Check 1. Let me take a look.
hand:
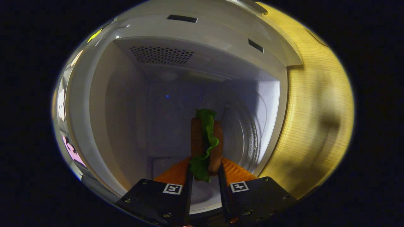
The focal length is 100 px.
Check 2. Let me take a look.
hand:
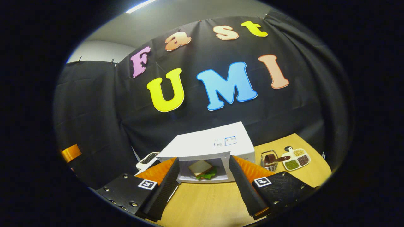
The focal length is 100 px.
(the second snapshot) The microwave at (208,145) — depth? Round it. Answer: Around 40 cm
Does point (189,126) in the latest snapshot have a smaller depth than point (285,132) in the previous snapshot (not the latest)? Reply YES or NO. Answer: NO
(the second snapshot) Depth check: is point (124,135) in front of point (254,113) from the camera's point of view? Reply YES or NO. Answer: NO
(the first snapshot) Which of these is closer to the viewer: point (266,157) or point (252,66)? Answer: Point (252,66)
